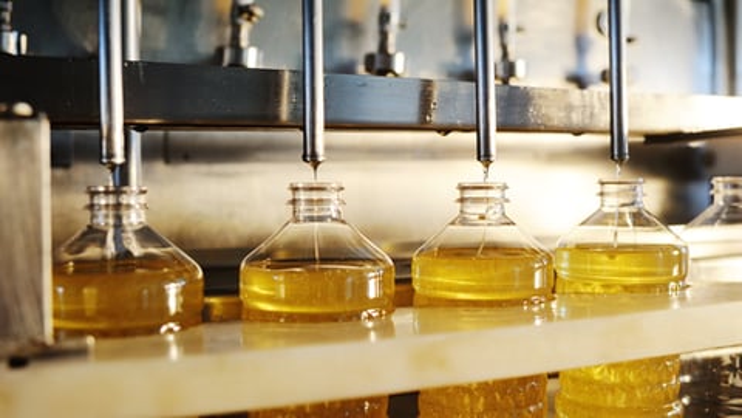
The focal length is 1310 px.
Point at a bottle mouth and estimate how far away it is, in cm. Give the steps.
Pixel: (116, 197)
Edges: (88, 195), (146, 198)
Apparent size = sqrt((146 - 88)**2 + (198 - 195)**2) = 58 px
Real size ~ 3.3 cm
Depth = focal length * real size / apparent size = 1310 * 3.3 / 58 = 74.5 cm
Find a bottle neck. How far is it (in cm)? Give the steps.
Pixel: (116, 206)
Edges: (88, 206), (146, 206)
Apparent size = 146 - 88 = 58 px
Real size ~ 3.4 cm
Depth = focal length * real size / apparent size = 1310 * 3.4 / 58 = 76.8 cm
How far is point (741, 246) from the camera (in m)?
0.97
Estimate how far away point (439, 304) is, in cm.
82.1
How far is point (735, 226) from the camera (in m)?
0.98
